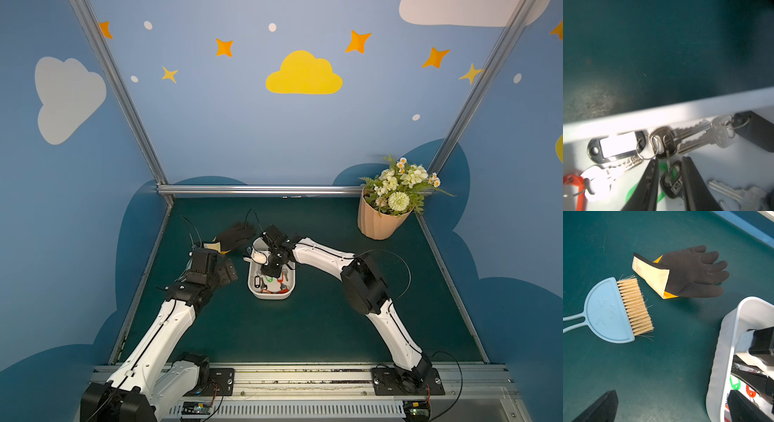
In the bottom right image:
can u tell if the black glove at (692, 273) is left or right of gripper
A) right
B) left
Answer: A
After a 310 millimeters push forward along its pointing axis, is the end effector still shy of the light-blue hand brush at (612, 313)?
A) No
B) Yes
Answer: A
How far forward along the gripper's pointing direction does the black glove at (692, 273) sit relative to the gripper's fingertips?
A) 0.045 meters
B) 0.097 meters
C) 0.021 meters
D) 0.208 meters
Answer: D
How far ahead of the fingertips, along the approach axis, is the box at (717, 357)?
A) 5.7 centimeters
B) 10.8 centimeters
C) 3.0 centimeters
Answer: B
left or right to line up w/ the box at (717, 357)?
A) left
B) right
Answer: B
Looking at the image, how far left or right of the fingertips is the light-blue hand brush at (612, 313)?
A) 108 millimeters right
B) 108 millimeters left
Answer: B
